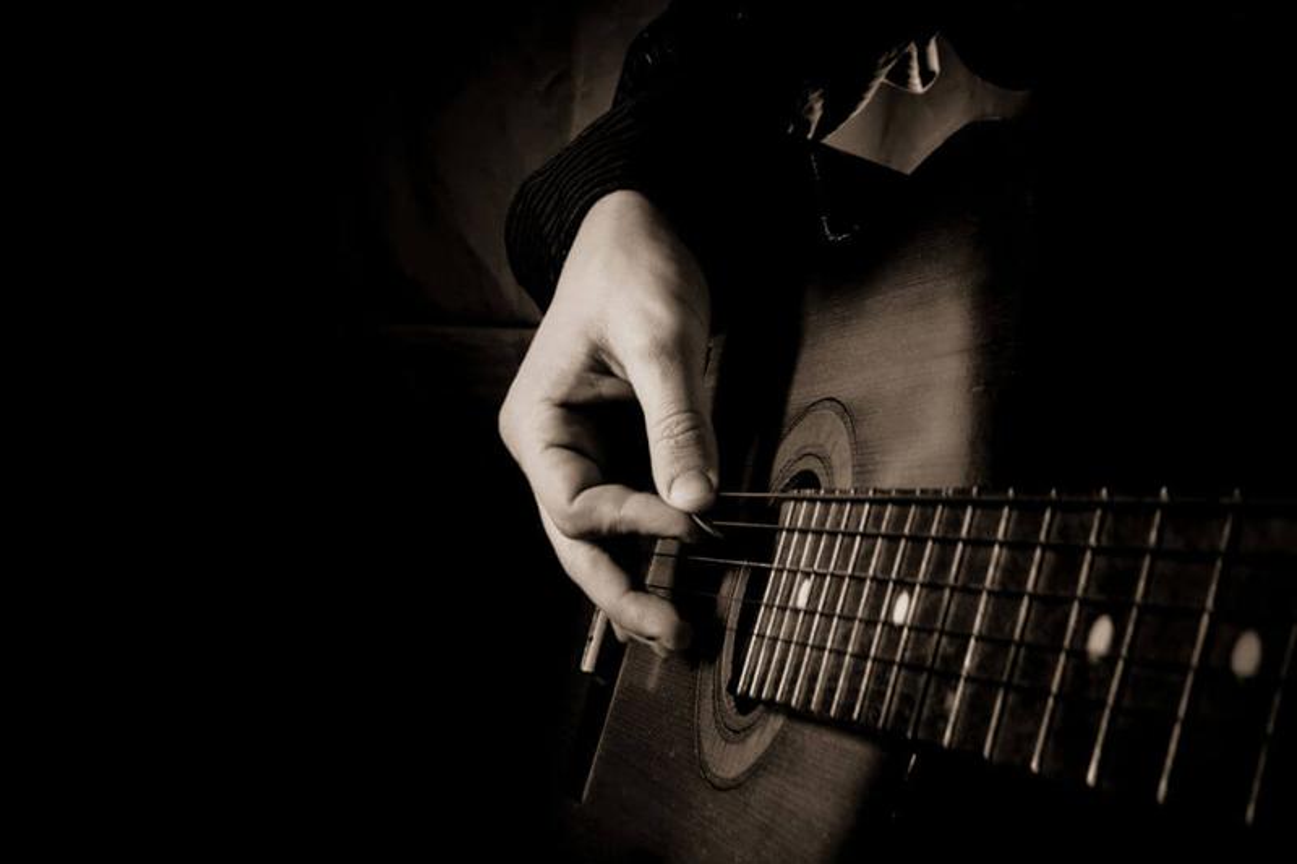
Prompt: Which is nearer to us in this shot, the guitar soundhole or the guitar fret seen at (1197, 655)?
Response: The guitar fret

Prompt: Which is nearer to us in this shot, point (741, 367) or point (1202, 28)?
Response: Point (1202, 28)

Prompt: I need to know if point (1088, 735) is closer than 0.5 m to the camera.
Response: Yes

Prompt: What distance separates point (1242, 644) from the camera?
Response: About 0.193 m

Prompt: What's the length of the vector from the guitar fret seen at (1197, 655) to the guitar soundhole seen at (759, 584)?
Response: About 0.137 m

